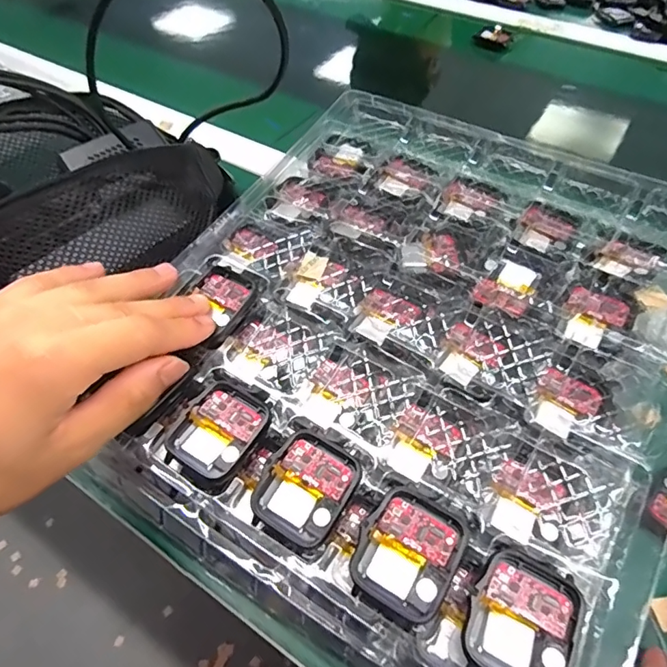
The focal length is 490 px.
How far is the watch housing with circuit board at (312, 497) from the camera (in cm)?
21.5
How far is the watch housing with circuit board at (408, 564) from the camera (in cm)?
19.6
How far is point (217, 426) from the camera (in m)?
0.230
